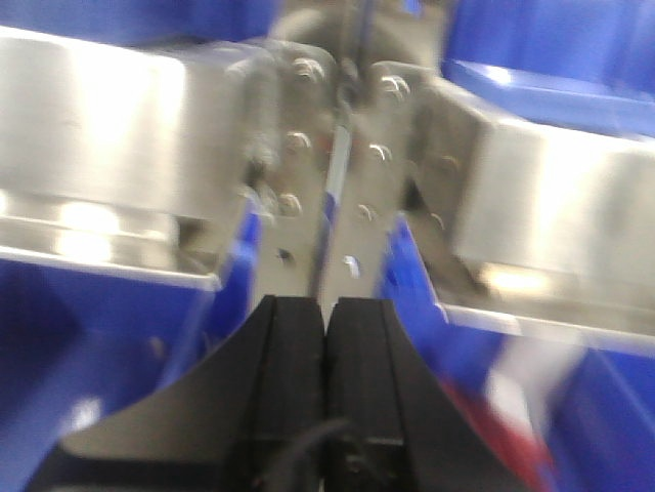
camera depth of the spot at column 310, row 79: 323 millimetres.
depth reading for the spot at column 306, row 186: 367 millimetres.
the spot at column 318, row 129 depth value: 341 millimetres.
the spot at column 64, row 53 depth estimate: 202 millimetres.
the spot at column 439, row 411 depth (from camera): 73 millimetres.
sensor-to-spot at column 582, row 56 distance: 636 millimetres.
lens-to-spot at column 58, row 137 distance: 219 millimetres.
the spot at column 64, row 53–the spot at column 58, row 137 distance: 36 millimetres.
